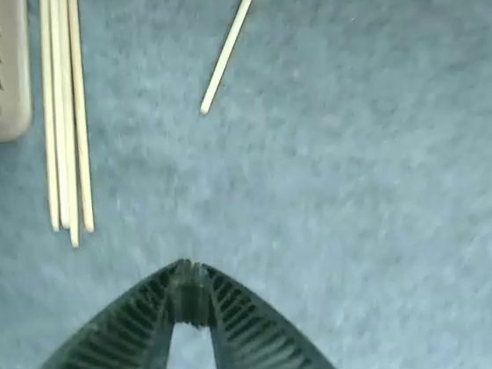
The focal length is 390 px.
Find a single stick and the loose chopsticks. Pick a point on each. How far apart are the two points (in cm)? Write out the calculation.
Single stick: pixel (227, 50), depth ≈ 26.1 cm
Loose chopsticks: pixel (62, 112), depth ≈ 25.4 cm
Gap across the image ≈ 11.4 cm
Depth gap = 26.1 - 25.4 = 0.7 cm
Distance = √(gap across the image² + depth gap²) = √(11.4² + 0.7²) = 11.4 cm
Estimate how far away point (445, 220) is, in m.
0.269
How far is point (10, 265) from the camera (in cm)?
25.4
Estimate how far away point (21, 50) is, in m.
0.257
